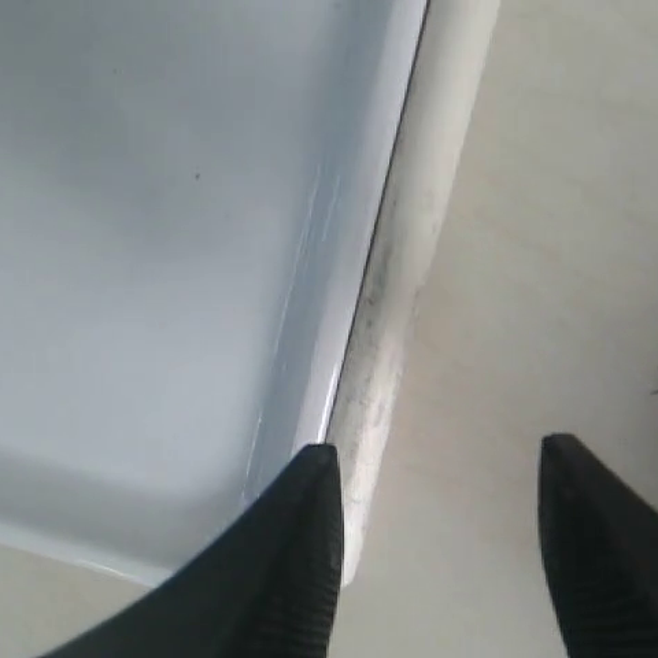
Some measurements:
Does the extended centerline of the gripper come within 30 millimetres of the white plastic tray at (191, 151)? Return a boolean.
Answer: False
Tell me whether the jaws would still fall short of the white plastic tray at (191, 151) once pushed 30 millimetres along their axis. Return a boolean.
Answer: True
